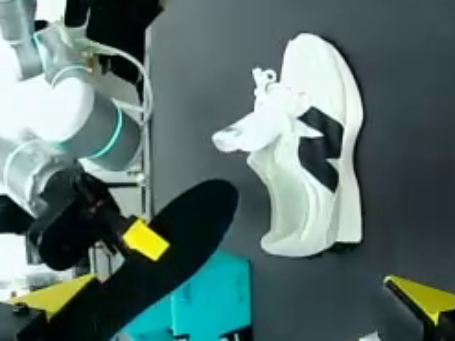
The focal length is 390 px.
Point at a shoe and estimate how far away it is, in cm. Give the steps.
Pixel: (297, 137)
Opposite edges: (216, 144), (354, 144)
Apparent span = 354 − 216 = 138 px
True span ≈ 17.2 cm
Depth = focal length × true span / apparent span = 390 × 17.2 / 138 = 48.6 cm
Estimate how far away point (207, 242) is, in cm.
35.2
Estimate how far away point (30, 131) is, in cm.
56.2
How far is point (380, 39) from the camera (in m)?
0.450
